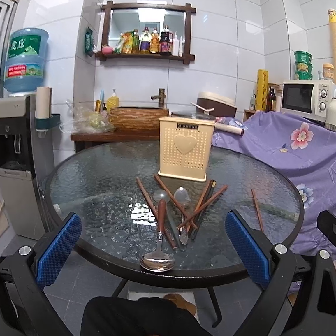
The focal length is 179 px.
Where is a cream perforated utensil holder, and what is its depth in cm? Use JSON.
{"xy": [185, 149], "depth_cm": 45.4}
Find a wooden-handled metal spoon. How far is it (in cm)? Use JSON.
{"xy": [159, 244], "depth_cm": 25.1}
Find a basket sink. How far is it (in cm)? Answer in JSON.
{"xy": [138, 118], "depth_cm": 99.1}
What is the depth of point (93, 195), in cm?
38.1
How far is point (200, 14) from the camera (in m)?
1.11
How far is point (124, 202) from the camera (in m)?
0.36
